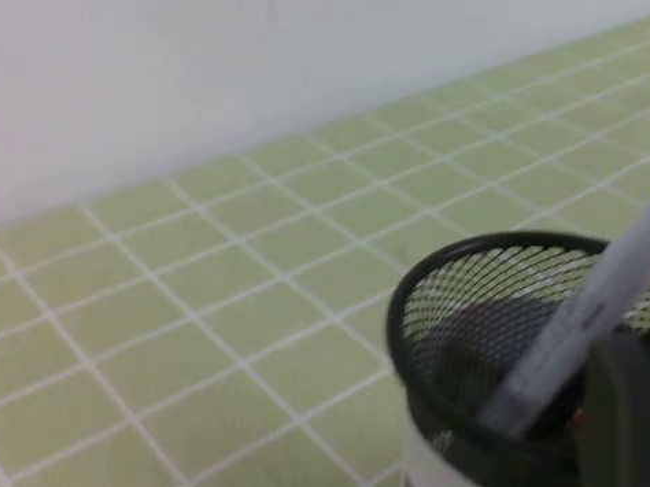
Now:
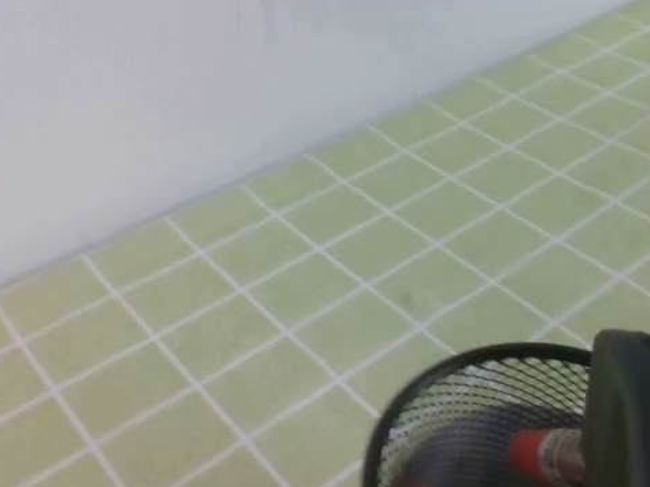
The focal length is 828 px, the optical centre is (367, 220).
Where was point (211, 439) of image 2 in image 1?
[208, 362]
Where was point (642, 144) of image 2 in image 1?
[625, 140]
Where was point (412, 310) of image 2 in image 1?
[406, 264]
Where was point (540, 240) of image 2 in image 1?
[530, 212]
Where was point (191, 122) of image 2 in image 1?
[197, 83]
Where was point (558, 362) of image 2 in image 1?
[565, 247]
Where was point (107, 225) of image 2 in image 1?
[106, 178]
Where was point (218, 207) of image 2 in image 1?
[216, 171]
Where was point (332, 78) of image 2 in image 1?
[333, 60]
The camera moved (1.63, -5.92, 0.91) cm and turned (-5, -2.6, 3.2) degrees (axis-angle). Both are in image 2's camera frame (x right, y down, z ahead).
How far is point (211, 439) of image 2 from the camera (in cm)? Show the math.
Same point in image 1: (208, 362)
Lens distortion: small
Without the rotation = (208, 362) rotated by (5, 2.6, -3.2) degrees = (254, 295)
Disparity in y = 295 - 439 = -144 px
Pixels from centre = 295 - 220 = 75 px
Depth = (focal length * move down - pixels from centre * move ahead) / disparity = (828 * (-5.92) - 75 * 0.91) / (-144) = (-4901.76 - 68.25) / (-144) = -4970.01 / (-144) = 34.5 cm
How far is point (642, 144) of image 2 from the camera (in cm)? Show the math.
Same point in image 1: (625, 140)
Lens distortion: small
Without the rotation = (625, 140) rotated by (5, 2.6, -3.2) degrees = (663, 49)
Disparity in y = 49 - 144 = -95 px
Pixels from centre = 49 - 220 = -171 px
Depth = (focal length * move down - pixels from centre * move ahead) / disparity = (828 * (-5.92) - (-171) * 0.91) / (-95) = (-4901.76 - (-155.61)) / (-95) = -4746.15 / (-95) = 50.0 cm
